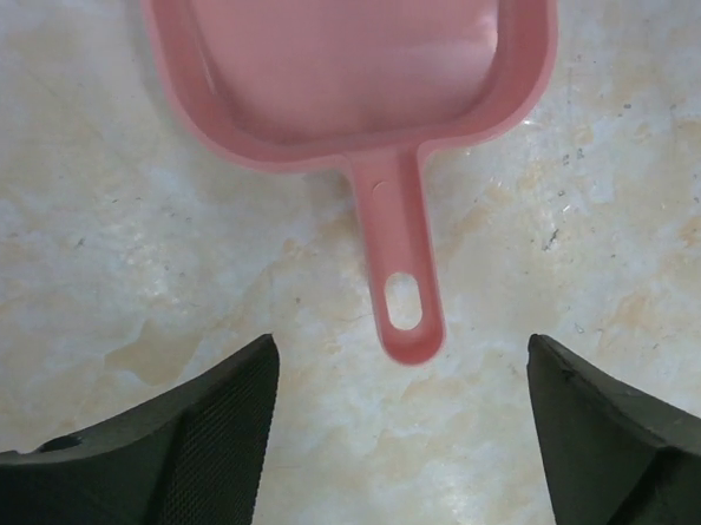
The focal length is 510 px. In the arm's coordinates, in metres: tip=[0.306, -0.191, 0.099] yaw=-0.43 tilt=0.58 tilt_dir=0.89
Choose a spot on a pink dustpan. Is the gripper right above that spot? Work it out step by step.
Pink dustpan: pixel (348, 85)
Going straight down, the gripper lands at: (373, 269)
Offset right in the image ≈ -0.009 m
Offset up in the image ≈ 0.077 m
Image right, in the arm's axes = (cos(yaw), sin(yaw)) = (cos(-0.43), sin(-0.43)) = (0.909, -0.417)
Image up, in the arm's axes = (-sin(yaw), cos(yaw)) = (0.417, 0.909)
Move = offset right * image right + offset up * image up = -0.009 * (0.909, -0.417) + 0.077 * (0.417, 0.909) = (0.024, 0.074) m
Goal = tip + move = (0.306, -0.191) + (0.024, 0.074) = (0.330, -0.117) m
Length of the move = sqrt(0.024^2 + 0.074^2) = 0.078 m
Lined up (within 0.02 m)? 0.078 >= 0.02, so no
